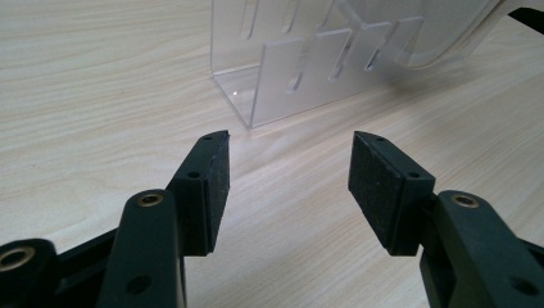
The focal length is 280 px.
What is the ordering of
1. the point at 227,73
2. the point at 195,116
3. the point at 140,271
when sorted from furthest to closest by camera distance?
the point at 227,73 > the point at 195,116 > the point at 140,271

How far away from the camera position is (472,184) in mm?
209

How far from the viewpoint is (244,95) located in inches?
8.66

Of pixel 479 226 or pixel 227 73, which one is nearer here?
pixel 479 226

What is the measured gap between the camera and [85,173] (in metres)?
0.16

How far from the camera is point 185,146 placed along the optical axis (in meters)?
0.18

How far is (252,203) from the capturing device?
165 mm

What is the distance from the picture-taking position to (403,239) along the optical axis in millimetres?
81

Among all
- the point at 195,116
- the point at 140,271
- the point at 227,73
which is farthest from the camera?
the point at 227,73

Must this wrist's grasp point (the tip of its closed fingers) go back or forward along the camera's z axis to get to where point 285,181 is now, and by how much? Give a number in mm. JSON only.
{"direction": "forward", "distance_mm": 68}

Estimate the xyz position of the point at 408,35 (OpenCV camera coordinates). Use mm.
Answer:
(106, -93, 215)

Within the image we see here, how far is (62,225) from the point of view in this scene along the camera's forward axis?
138mm

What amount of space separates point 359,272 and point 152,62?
0.21 meters

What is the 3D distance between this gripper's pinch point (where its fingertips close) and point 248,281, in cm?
7.1

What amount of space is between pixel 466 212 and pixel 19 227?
183 mm

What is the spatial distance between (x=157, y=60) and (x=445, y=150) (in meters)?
0.25

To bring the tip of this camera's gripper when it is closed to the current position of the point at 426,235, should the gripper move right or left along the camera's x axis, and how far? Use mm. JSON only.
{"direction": "right", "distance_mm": 33}

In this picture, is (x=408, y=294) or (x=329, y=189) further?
(x=329, y=189)

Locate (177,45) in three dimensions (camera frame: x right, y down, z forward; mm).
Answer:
(-83, -96, 244)

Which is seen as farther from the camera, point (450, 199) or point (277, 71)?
point (277, 71)

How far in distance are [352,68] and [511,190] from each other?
15.4cm

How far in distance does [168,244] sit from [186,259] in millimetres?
91

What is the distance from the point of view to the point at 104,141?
172mm

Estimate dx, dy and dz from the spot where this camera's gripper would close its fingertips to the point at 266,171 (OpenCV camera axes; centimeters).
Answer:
(-1.4, 0.9, 6.9)

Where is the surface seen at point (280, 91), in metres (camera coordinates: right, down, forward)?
(0.005, -0.041, 0.185)

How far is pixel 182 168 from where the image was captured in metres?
0.08

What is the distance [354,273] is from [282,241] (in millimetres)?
42
